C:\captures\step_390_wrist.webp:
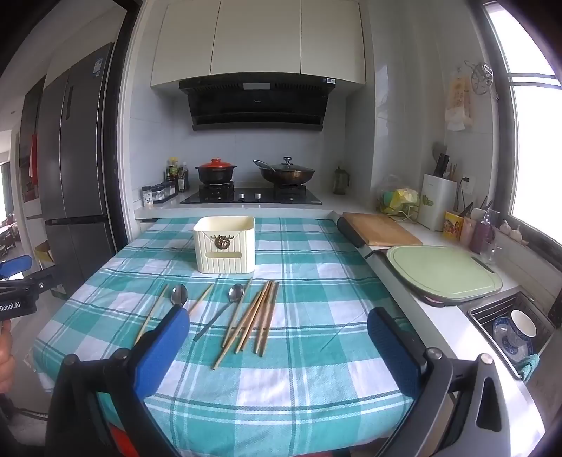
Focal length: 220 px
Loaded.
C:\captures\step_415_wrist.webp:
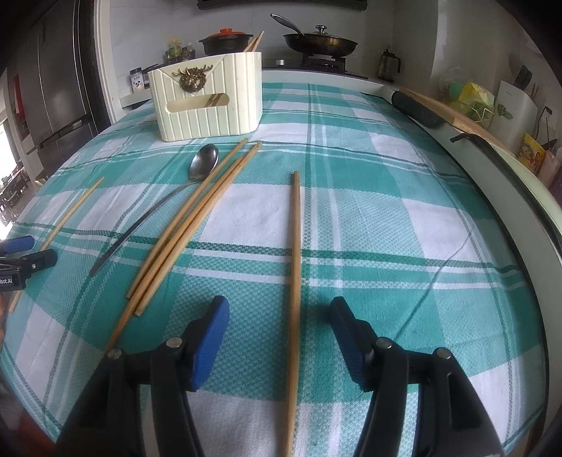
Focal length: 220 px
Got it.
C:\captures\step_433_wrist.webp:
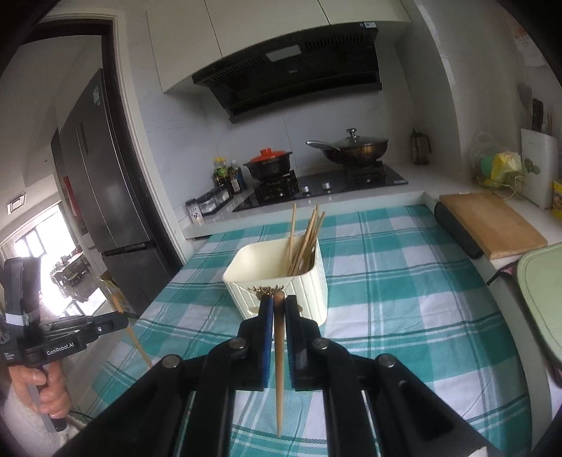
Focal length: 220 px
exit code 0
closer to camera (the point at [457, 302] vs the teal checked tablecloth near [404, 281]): point at [457, 302]
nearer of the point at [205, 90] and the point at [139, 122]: point at [139, 122]
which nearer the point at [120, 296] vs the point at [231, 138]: point at [231, 138]
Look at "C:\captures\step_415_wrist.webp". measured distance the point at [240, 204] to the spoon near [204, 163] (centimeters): 6.8
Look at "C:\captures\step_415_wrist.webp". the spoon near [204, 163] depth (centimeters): 20.3
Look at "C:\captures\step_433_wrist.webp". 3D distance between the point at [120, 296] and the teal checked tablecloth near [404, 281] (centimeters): 213.5
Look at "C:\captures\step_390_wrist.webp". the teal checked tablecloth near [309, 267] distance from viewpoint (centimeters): 61.8
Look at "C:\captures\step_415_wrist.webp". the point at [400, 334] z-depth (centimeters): 10.8
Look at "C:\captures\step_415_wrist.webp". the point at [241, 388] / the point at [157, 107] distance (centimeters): 34.9
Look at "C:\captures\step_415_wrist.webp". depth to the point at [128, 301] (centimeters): 11.9
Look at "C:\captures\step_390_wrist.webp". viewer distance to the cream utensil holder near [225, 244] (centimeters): 53.5
